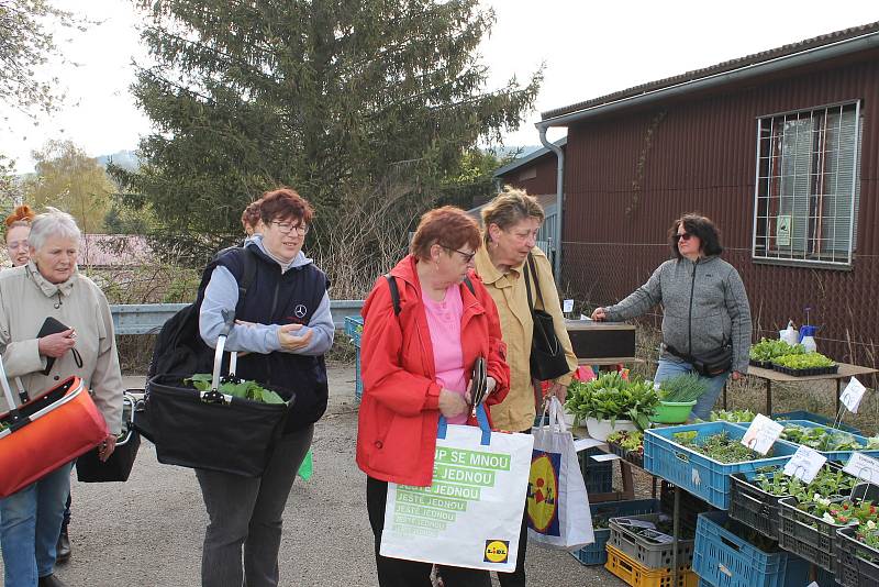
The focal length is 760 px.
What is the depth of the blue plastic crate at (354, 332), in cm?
833.6
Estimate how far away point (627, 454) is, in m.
4.25
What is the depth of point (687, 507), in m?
4.39
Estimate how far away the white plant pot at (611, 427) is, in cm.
454.3
